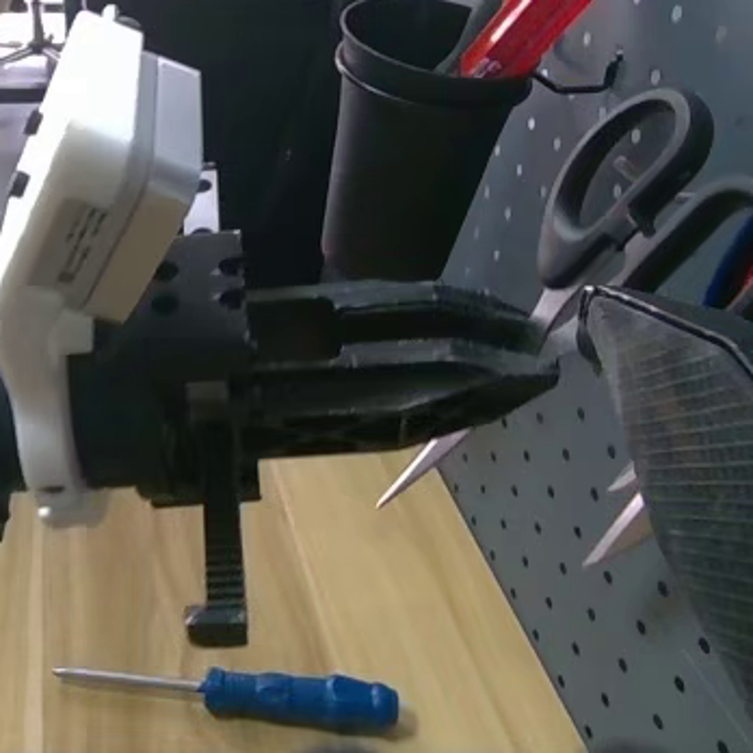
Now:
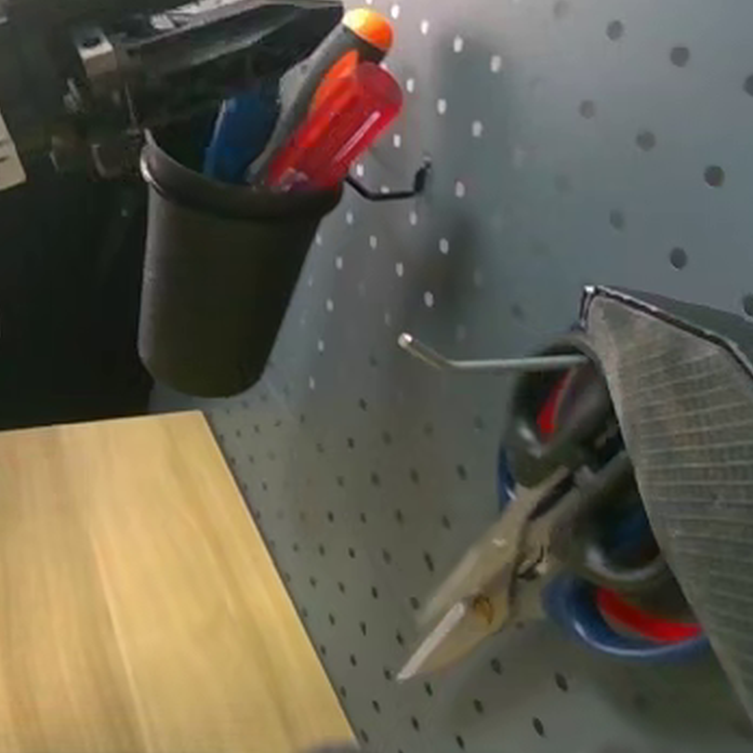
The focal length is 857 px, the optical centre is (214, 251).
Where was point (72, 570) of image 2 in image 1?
hidden
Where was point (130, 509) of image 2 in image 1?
hidden
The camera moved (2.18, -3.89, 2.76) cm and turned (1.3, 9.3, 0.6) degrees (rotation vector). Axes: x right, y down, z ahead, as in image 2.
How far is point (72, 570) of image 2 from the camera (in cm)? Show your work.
In image 1: hidden, so can't triangulate
Estimated depth ≈ 50.0 cm
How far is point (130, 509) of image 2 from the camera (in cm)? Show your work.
In image 1: hidden, so can't triangulate
Estimated depth ≈ 54.6 cm
